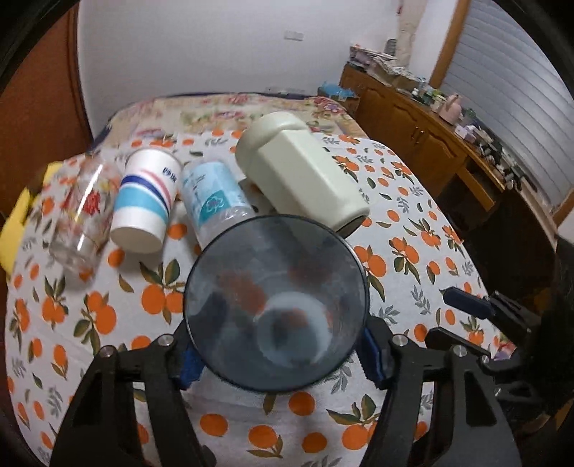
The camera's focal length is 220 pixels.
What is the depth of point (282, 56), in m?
1.510
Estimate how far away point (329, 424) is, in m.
0.127
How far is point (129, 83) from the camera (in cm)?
120.7
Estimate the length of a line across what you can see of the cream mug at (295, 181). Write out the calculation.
Real size ≈ 7.3 cm
Edge pixels: (271, 203), (329, 153)
Size in pixels = √((329 − 271)² + (203 − 153)²) = 77 px
